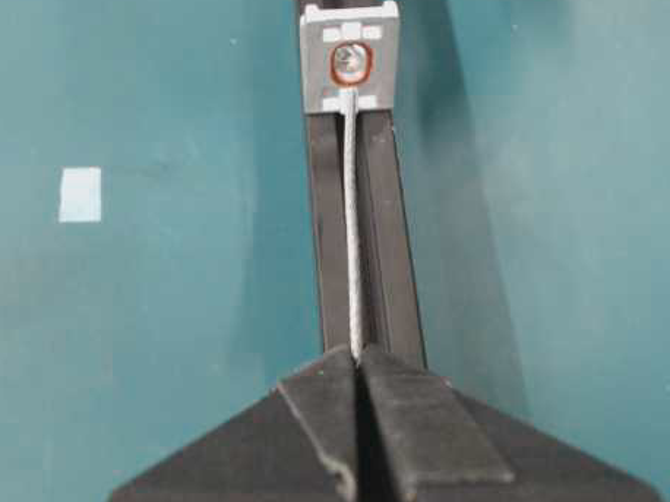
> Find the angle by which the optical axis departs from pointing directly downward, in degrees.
34 deg.
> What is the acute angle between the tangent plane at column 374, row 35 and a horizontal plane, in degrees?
83 deg.
